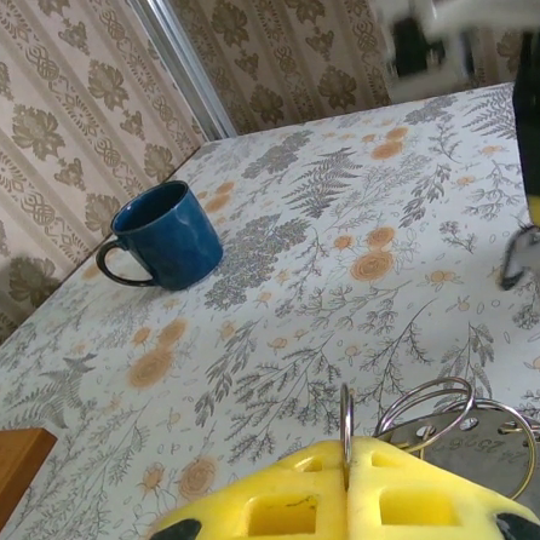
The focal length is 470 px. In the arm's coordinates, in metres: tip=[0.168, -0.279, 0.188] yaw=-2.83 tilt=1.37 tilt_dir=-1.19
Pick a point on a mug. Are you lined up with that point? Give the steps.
Mug: pixel (161, 227)
Where the gripper would land if lowered vertically: below the image
Gap right in the image ≈ -0.211 m
Gap up in the image ≈ 0.340 m
Image right, in the arm's axes = (cos(yaw), sin(yaw)) = (cos(-2.83), sin(-2.83)) = (-0.952, -0.307)
Image up, in the arm's axes = (-sin(yaw), cos(yaw)) = (0.307, -0.952)
Move = gap right × image right + gap up × image up = -0.211 × (-0.952, -0.307) + 0.340 × (0.307, -0.952) = (0.305, -0.259) m
Goal = tip + move = (0.168, -0.279) + (0.305, -0.259) = (0.473, -0.538) m
Length of the move = √(0.305² + (-0.259)²) = 0.400 m
Lined up (within 0.02 m)? 0.400 ≥ 0.02, so no
